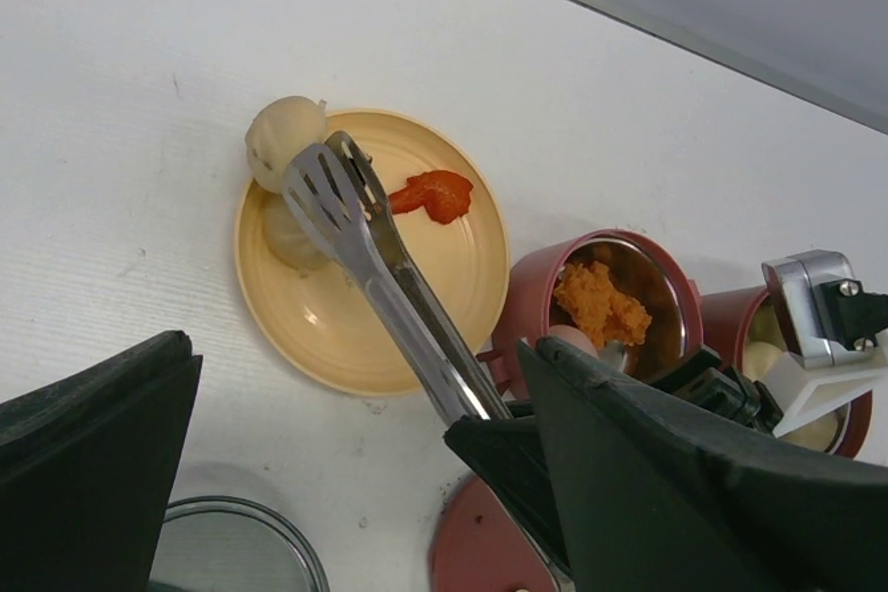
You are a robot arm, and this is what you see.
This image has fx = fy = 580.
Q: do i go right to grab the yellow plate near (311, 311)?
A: no
